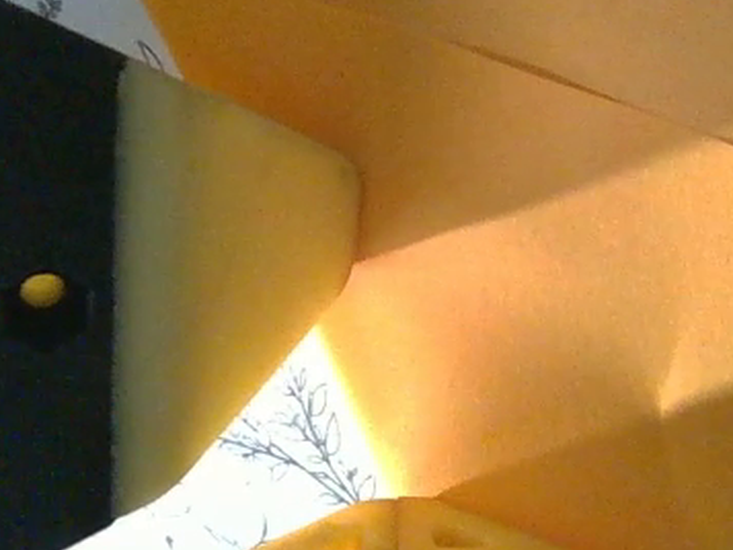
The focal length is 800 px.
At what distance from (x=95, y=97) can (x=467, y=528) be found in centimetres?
5.5

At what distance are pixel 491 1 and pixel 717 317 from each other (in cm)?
3.6

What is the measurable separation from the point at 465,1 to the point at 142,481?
0.053 m

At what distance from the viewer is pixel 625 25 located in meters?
0.070

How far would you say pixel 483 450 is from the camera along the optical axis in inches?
3.54

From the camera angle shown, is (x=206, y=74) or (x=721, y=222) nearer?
(x=721, y=222)

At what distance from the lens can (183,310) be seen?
6.2 centimetres

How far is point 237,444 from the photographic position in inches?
4.57

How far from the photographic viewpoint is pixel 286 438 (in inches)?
4.32

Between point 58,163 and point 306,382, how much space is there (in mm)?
57

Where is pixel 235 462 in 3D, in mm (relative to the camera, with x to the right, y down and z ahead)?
(-19, 27, 117)

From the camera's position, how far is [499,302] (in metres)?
0.084

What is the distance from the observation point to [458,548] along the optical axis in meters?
0.077

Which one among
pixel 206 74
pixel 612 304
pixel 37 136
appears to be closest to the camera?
pixel 37 136

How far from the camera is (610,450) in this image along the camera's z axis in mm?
80

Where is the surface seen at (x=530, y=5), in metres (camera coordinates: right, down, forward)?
(0.016, -0.026, 0.074)

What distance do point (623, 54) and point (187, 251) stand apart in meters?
0.042

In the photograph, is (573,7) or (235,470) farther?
(235,470)

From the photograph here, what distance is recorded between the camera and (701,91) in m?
0.068

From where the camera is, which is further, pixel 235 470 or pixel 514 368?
pixel 235 470

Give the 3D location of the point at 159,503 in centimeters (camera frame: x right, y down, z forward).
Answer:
(-3.3, 3.6, 13.1)

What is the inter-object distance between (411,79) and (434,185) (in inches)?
0.45

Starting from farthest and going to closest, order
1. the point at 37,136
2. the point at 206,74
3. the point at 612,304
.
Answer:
the point at 206,74
the point at 612,304
the point at 37,136
